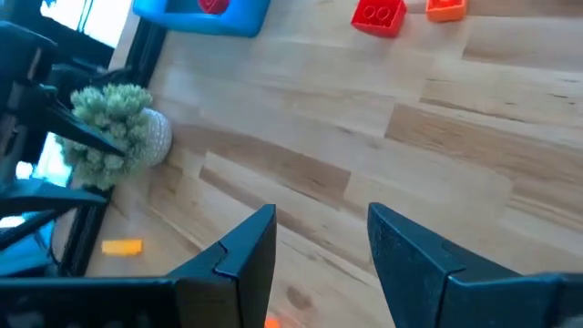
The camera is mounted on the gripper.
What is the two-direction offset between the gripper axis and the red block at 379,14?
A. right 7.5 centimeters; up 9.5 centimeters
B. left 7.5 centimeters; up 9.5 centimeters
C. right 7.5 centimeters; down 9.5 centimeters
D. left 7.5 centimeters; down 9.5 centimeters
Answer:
A. right 7.5 centimeters; up 9.5 centimeters
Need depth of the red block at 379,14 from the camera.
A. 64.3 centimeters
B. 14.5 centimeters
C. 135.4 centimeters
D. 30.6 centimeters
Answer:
D. 30.6 centimeters
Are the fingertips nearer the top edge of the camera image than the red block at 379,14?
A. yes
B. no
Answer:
B. no
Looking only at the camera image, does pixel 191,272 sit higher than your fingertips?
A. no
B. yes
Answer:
A. no
